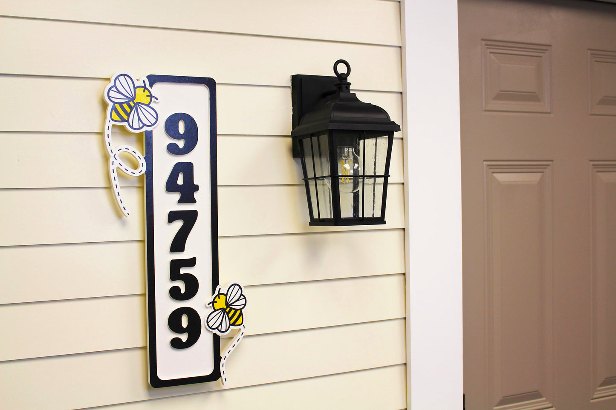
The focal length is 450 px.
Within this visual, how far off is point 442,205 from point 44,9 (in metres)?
1.17

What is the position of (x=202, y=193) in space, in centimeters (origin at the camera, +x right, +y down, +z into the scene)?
(-27, -3, 117)

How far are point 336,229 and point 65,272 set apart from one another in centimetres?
71

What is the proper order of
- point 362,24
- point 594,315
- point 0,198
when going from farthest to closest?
point 594,315
point 362,24
point 0,198

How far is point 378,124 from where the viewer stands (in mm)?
1119

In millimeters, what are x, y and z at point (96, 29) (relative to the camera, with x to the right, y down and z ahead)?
(-519, -432, 1104)

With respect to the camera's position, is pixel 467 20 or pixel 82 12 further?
pixel 467 20

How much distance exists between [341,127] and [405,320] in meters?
0.64

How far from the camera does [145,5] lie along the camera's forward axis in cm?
114

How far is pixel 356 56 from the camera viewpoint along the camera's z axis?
132 centimetres

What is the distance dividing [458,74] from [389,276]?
0.66 m

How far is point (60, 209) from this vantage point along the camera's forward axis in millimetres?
1079

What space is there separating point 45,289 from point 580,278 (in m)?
1.66

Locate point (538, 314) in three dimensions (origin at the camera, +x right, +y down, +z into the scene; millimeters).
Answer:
(781, 372, 1523)

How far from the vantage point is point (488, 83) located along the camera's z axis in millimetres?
1479

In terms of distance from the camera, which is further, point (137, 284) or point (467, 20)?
point (467, 20)

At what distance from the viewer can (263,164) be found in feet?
4.05

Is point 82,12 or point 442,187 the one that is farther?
point 442,187

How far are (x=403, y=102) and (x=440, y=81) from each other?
5.2 inches

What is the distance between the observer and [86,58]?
110 centimetres

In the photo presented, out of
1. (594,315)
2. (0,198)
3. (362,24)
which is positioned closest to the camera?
(0,198)

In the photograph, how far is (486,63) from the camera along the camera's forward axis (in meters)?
1.48

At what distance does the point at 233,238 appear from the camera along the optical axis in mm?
1208
